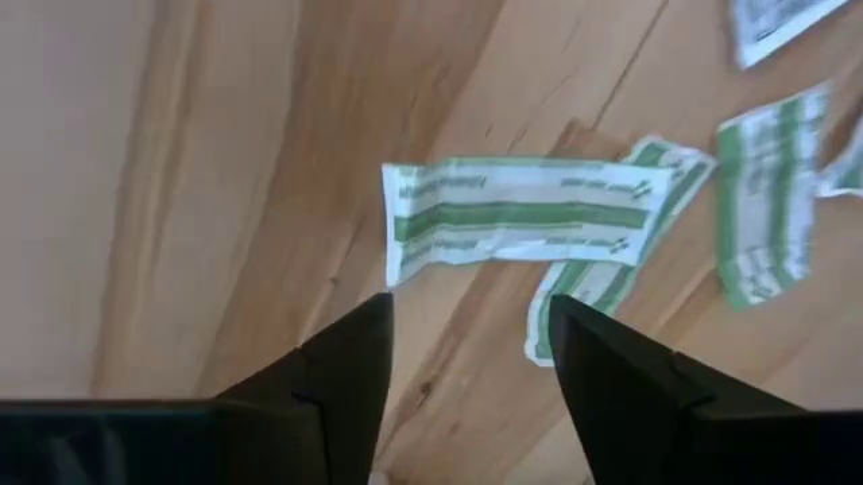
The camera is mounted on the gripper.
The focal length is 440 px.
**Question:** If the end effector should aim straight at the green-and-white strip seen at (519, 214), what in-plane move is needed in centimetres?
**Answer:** Right by 1.5 cm and up by 1.9 cm.

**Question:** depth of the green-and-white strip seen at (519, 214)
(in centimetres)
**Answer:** 13.2 cm.

